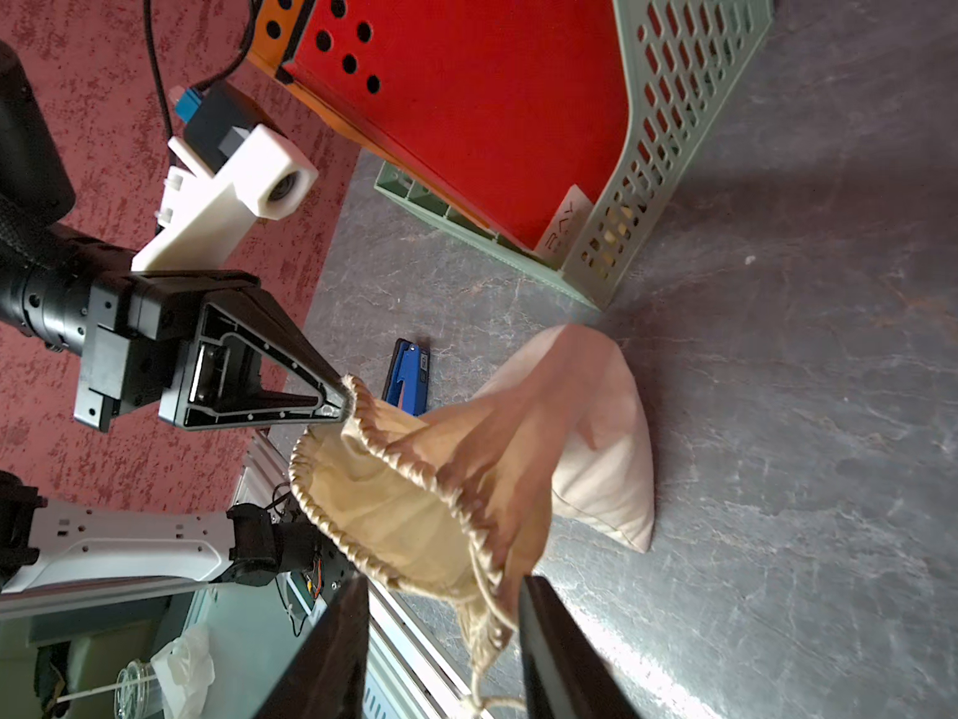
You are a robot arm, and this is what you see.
Measured left/right from the fingertips, the blue stapler at [405, 389] sits 44 millimeters to the left.
Looking down the gripper's axis, the fingertips are behind the blue stapler at [405, 389] by 394 millimeters.
